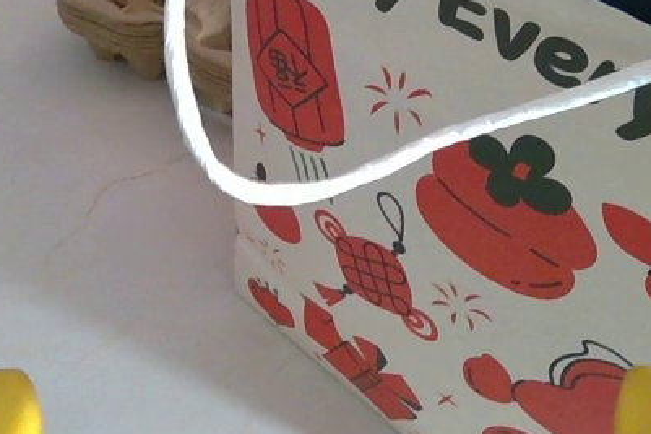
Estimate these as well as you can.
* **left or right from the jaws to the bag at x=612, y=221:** Right.
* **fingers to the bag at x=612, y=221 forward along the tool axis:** 7.2 cm.
